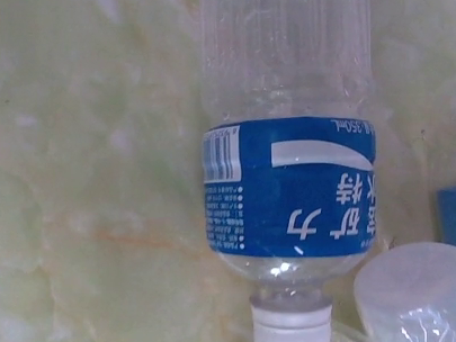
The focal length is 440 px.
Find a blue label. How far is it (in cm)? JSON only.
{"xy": [289, 190], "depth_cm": 14.1}
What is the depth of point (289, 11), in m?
0.153
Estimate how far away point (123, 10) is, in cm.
17.5
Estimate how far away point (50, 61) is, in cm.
16.8
